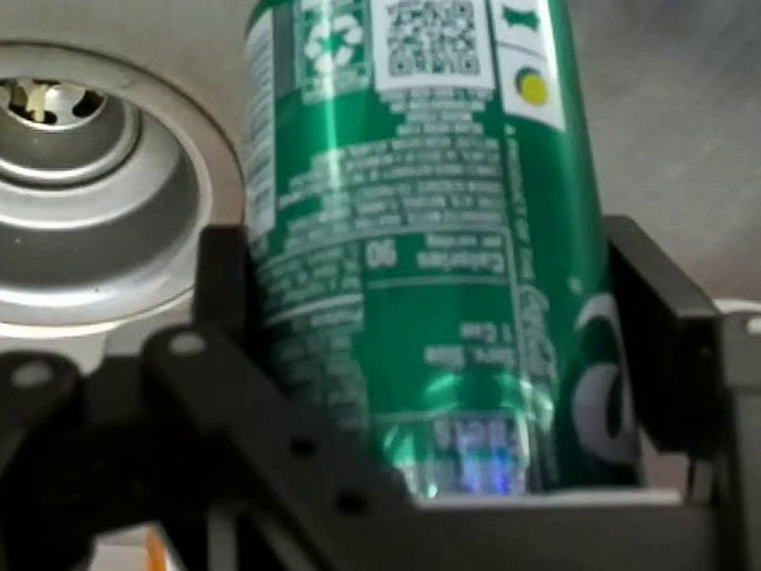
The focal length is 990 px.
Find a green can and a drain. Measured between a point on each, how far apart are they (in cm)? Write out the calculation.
Green can: pixel (430, 221), depth ≈ 13.5 cm
Drain: pixel (23, 187), depth ≈ 31.1 cm
Gap across the image ≈ 9.3 cm
Depth gap = 31.1 − 13.5 = 17.6 cm
Distance = √(gap across the image² + depth gap²) = √(9.3² + 17.6²) = 19.9 cm
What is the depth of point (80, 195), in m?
0.31
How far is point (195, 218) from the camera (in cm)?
29.6
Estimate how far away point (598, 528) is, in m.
0.09
